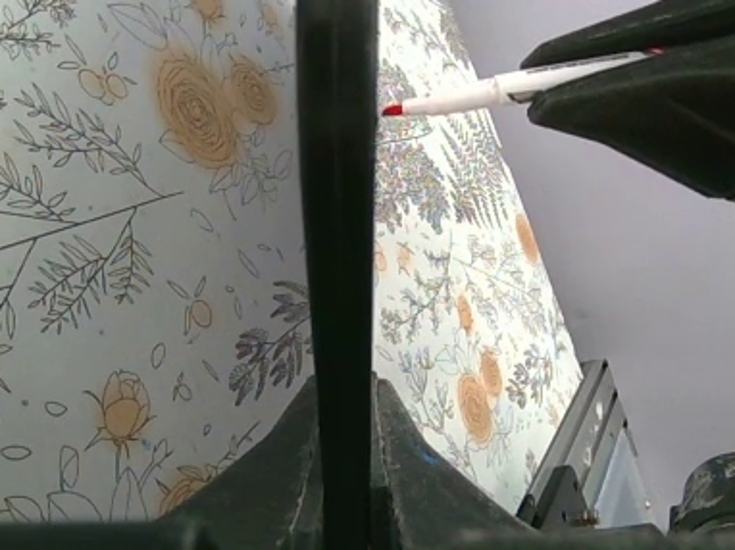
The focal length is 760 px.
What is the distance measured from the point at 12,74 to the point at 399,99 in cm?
26.8

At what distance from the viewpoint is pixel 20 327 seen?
180 millimetres

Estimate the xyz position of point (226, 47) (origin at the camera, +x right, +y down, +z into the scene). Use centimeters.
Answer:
(-5.5, -8.9, 29.7)

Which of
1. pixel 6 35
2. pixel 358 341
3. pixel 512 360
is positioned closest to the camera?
pixel 358 341

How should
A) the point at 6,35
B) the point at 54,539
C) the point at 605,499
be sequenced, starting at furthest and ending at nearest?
the point at 605,499, the point at 6,35, the point at 54,539

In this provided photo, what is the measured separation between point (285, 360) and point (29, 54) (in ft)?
0.417

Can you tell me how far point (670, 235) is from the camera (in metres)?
0.614

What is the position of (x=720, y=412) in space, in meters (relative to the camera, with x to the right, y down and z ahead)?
(0.298, 0.116, 0.634)

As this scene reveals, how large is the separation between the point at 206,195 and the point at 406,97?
0.737 ft

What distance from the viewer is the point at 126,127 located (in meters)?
0.233

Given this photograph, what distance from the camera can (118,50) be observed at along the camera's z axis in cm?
24.2

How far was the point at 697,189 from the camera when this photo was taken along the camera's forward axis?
0.834 ft

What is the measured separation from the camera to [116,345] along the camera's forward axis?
0.204 m

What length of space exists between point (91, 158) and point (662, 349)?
0.544m

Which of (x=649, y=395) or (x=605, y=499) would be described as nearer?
(x=605, y=499)

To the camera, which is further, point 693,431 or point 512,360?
point 693,431

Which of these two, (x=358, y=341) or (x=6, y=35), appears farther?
(x=6, y=35)

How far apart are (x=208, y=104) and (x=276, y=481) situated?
209 mm

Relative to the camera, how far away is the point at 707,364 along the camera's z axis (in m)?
0.628

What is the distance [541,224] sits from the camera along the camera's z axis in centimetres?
65.4

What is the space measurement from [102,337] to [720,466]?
0.316 m

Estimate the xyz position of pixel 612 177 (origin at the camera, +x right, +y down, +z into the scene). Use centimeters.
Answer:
(20.0, -7.9, 62.1)

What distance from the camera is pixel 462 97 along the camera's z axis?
0.230 meters
